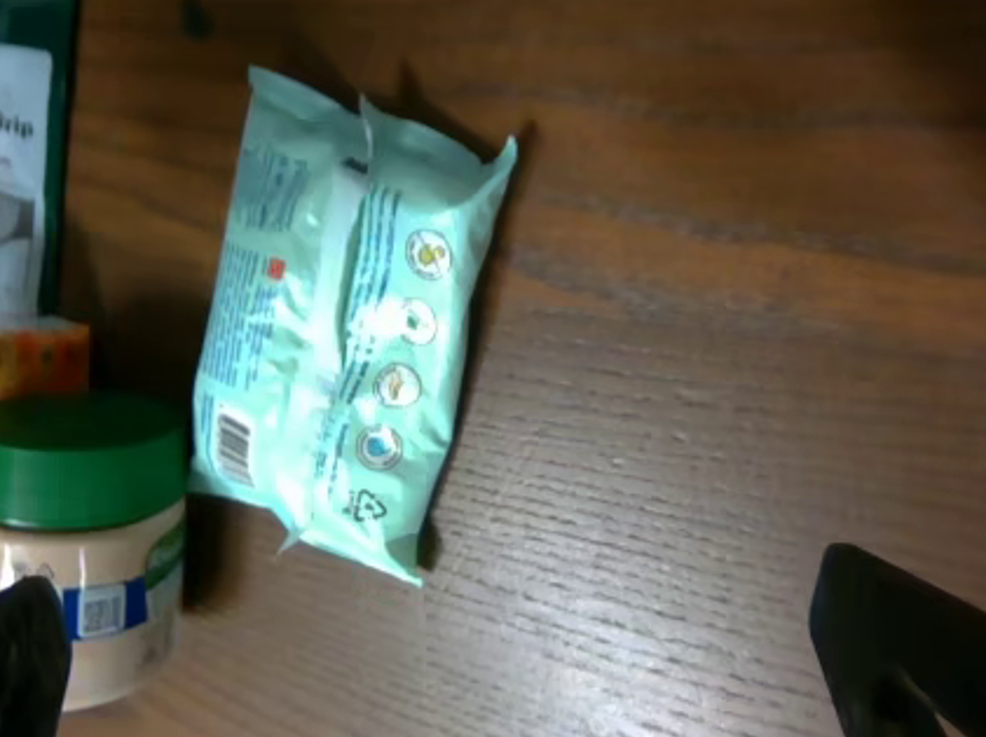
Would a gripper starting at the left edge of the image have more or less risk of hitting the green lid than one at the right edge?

more

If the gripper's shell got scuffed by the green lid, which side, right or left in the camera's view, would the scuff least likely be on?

right

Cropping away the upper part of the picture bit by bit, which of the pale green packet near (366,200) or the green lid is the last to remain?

the green lid

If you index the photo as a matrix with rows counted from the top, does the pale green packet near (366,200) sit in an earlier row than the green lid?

yes

